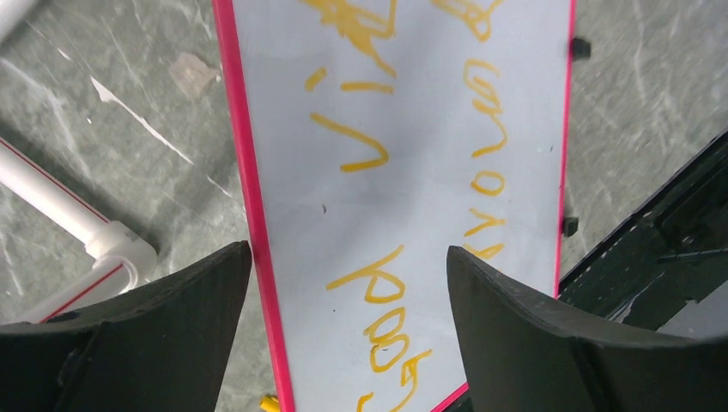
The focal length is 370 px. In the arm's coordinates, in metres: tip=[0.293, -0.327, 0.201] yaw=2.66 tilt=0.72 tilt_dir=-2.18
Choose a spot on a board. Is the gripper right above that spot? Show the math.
Board: pixel (397, 98)
Going straight down, the gripper lands at: (344, 235)
Gap right in the picture ≈ 0.028 m
Gap up in the picture ≈ 0.065 m
Picture right, in the arm's axes = (cos(yaw), sin(yaw)) = (cos(2.66), sin(2.66)) = (-0.886, 0.463)
Picture up, in the arm's axes = (-sin(yaw), cos(yaw)) = (-0.463, -0.886)
Move = gap right × picture right + gap up × picture up = 0.028 × (-0.886, 0.463) + 0.065 × (-0.463, -0.886) = (-0.055, -0.045) m
Goal = tip + move = (0.293, -0.327) + (-0.055, -0.045) = (0.238, -0.372) m
Distance to move = √((-0.055)² + (-0.045)²) = 0.071 m
Lined up (within 0.02 m)? 0.071 ≥ 0.02, so no
